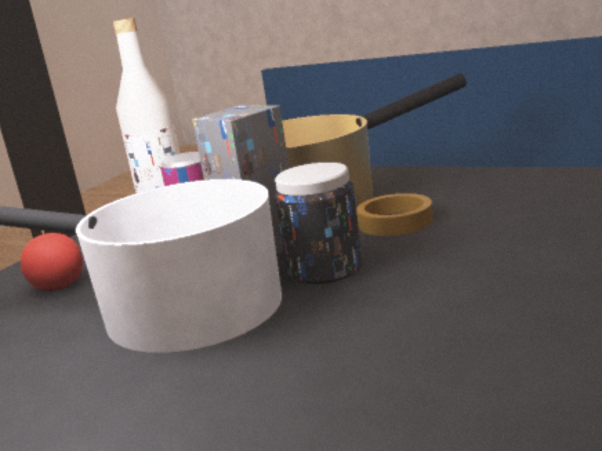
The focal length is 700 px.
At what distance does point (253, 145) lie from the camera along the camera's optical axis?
0.82 meters

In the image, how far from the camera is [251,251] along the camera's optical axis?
0.67 m

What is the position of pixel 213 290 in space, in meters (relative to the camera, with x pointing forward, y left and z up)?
(0.653, 0.083, -0.061)

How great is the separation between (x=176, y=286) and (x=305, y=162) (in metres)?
0.33

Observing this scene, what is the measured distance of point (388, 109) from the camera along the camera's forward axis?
1.03 m

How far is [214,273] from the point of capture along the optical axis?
64.9 cm

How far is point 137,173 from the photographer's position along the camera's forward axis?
3.284 feet

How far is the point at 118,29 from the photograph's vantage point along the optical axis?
955mm

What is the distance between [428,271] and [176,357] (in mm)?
289

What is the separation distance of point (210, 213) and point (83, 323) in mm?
193

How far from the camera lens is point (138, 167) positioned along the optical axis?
3.266 ft

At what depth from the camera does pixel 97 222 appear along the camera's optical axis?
0.75 m

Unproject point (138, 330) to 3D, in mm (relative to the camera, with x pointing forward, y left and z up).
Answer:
(665, 157, -101)

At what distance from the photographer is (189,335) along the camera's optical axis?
25.97 inches

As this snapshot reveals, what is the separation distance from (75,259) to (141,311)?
237mm

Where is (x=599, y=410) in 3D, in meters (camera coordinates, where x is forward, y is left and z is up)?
(0.499, -0.208, -0.129)
